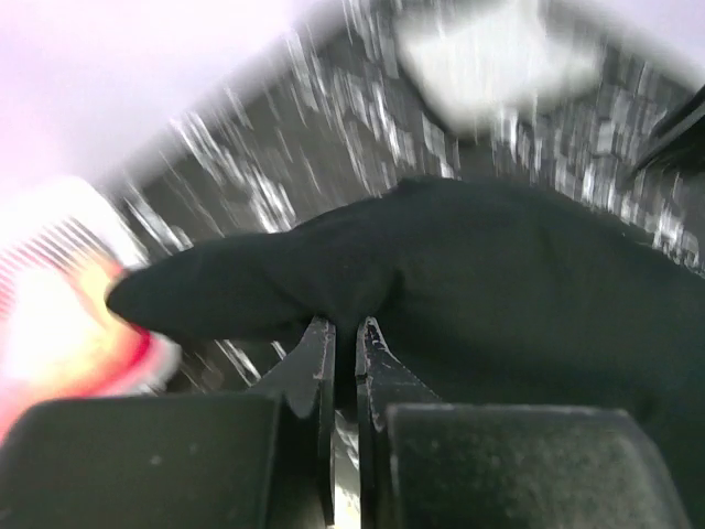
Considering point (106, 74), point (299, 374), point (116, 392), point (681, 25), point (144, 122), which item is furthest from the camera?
point (681, 25)

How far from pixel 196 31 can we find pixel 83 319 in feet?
1.284

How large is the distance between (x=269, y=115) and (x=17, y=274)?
39.5 centimetres

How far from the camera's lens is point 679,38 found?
64.9 centimetres

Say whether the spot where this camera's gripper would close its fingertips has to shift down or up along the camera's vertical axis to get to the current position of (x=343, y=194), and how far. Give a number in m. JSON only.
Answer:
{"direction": "up", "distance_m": 0.122}

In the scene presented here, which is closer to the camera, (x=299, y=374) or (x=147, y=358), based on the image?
(x=299, y=374)

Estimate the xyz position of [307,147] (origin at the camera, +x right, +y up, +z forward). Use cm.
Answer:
(-6.7, 17.7, 62.5)

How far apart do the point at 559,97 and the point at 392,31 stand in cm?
27.6

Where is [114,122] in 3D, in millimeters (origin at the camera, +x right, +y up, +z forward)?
(-319, 193, 565)

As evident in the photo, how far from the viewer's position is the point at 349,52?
2.210ft

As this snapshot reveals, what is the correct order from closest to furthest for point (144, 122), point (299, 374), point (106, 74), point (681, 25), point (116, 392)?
1. point (299, 374)
2. point (116, 392)
3. point (106, 74)
4. point (144, 122)
5. point (681, 25)

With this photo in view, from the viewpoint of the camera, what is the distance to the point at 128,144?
1.987 feet

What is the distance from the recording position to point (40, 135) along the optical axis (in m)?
0.503

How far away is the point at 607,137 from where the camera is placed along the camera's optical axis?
0.605 m

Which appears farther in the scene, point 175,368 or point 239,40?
point 239,40

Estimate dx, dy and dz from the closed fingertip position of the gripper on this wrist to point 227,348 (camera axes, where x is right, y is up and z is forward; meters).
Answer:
(-0.158, -0.082, 0.393)

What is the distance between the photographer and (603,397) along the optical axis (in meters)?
0.218

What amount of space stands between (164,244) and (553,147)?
1.841ft

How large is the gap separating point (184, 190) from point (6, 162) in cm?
20.2

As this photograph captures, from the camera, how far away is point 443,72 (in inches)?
24.38

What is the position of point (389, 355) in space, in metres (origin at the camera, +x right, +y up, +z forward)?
(0.009, -0.022, 0.107)

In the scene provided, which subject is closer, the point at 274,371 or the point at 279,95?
the point at 274,371

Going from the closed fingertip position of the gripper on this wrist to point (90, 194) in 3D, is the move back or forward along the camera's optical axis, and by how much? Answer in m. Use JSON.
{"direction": "forward", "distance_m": 0.350}

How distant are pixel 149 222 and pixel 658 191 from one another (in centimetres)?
70.3

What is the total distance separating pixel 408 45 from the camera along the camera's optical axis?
0.644m

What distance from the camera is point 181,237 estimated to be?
591mm

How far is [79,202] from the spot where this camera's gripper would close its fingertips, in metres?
0.494
